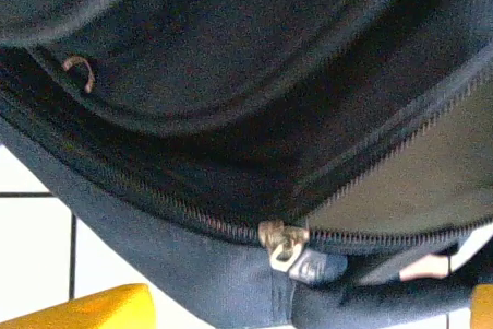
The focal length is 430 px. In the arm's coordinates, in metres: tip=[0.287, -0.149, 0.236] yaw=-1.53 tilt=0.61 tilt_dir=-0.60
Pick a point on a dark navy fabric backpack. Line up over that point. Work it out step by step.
Dark navy fabric backpack: at (213, 60)
Going straight down, the gripper lands at: (184, 201)
Error right in the image ≈ -0.020 m (measured in the arm's xy plane; from this camera angle, the point appears right of the landing spot)
Error up in the image ≈ 0.054 m
Image right, in the arm's axes = (cos(yaw), sin(yaw)) = (cos(-1.53), sin(-1.53)) = (0.041, -0.999)
Image up, in the arm's axes = (-sin(yaw), cos(yaw)) = (0.999, 0.041)
Move = error right × image right + error up × image up = -0.020 × (0.041, -0.999) + 0.054 × (0.999, 0.041) = (0.053, 0.022) m
Target = tip + move = (0.287, -0.149) + (0.053, 0.022) = (0.340, -0.127) m
Distance to move = √(0.053² + 0.022²) = 0.057 m
Lined up before moving (within 0.02 m)? 0.057 ≥ 0.02, so no
